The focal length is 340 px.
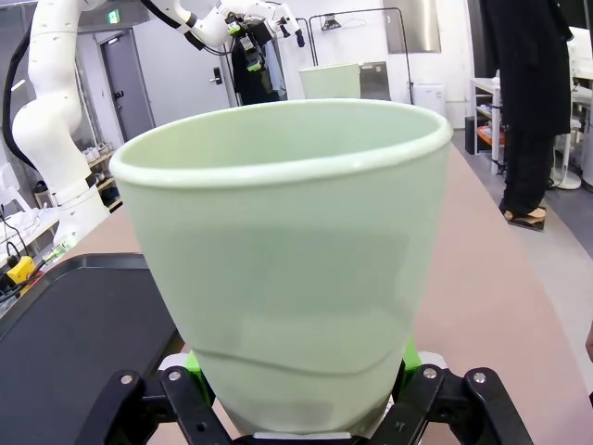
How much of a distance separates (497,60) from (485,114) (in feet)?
2.800

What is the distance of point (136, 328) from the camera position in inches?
9.81

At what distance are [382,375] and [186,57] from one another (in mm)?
4278

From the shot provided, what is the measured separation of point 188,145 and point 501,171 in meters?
2.812

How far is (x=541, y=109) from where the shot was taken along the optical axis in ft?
4.301

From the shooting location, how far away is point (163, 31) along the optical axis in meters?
3.346

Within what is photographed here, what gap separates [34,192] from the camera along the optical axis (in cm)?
232.6

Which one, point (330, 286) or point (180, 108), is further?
point (180, 108)

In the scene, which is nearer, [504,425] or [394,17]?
[504,425]

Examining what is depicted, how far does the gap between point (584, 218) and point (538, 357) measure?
88.77 inches

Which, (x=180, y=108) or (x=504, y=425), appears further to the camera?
(x=180, y=108)

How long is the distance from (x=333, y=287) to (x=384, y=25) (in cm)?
387.2

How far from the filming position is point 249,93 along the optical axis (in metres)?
3.656

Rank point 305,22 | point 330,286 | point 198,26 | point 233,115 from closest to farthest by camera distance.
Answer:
point 330,286 < point 233,115 < point 198,26 < point 305,22

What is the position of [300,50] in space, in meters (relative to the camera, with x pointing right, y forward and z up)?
(-0.006, 3.412, 2.032)

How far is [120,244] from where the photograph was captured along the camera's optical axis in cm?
40.8

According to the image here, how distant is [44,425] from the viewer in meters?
0.163

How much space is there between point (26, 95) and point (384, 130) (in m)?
3.596

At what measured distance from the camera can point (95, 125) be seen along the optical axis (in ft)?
10.398

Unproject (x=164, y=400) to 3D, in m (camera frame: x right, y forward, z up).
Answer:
(-0.041, 0.087, -0.051)

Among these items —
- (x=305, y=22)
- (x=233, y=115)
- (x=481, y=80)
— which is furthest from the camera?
(x=305, y=22)

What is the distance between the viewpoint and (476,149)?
2764 mm

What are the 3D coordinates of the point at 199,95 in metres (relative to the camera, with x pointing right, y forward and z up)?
(-1.243, 3.762, 1.668)
